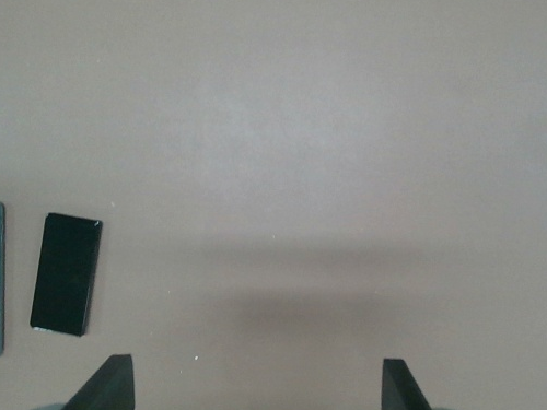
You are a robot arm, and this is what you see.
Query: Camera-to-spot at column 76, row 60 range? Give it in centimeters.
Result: 55.6 centimetres.
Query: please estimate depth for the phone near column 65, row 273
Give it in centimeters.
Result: 56.3 centimetres.
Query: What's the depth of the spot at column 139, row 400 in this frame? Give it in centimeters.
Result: 58.0 centimetres.
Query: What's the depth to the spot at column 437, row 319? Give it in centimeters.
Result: 55.9 centimetres.
